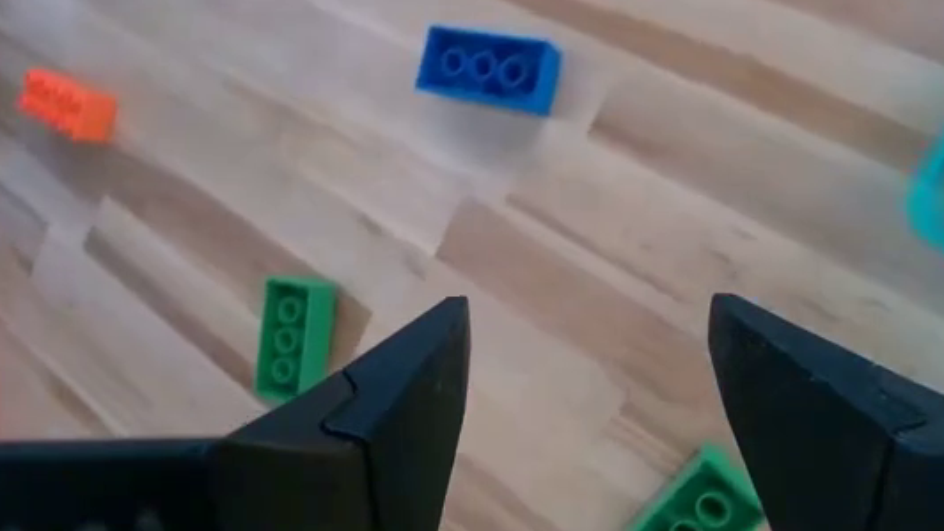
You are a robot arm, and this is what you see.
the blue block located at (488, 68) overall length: 6.7 centimetres.
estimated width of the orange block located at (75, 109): 3.5 centimetres.
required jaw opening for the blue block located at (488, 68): 3.3 centimetres.
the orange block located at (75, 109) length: 6.7 centimetres.
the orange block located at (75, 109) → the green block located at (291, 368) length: 24.3 centimetres.
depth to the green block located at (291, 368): 30.5 centimetres.
